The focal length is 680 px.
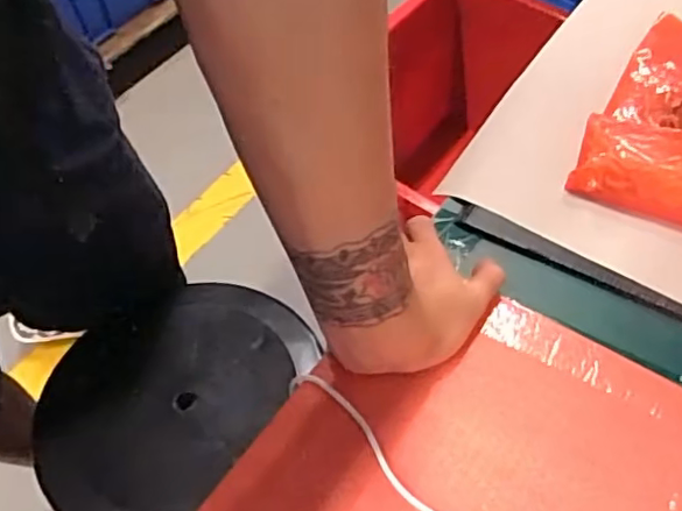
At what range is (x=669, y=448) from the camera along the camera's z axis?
38.0 centimetres

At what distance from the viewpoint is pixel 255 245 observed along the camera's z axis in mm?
1405

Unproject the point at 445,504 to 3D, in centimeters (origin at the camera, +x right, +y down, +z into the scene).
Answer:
(6.0, 14.4, 37.8)

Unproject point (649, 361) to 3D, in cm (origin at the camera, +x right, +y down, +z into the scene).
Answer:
(20.8, 7.2, 42.9)

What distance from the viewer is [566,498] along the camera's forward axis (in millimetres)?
370

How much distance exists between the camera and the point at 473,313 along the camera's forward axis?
0.439 meters

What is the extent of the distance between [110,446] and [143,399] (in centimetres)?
5.9

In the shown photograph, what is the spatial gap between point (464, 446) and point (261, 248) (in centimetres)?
103.1

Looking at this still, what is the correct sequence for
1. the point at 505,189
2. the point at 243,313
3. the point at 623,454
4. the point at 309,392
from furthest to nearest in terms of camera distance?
the point at 243,313, the point at 505,189, the point at 309,392, the point at 623,454

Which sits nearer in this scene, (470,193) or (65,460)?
(470,193)

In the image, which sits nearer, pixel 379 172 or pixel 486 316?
pixel 379 172

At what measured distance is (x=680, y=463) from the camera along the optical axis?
373 millimetres

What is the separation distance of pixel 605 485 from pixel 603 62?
37.8cm

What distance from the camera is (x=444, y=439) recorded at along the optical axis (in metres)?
0.400

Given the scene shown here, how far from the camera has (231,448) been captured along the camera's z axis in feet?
2.424

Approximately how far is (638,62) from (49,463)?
0.698m

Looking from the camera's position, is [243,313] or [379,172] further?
[243,313]

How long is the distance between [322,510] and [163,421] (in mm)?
428

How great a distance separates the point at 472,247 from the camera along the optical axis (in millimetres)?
494

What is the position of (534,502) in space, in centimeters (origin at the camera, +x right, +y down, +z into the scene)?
(11.1, 14.3, 37.1)

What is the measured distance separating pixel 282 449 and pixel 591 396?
0.195 m

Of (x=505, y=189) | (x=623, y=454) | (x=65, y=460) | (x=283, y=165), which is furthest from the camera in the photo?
(x=65, y=460)

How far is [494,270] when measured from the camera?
1.493 feet
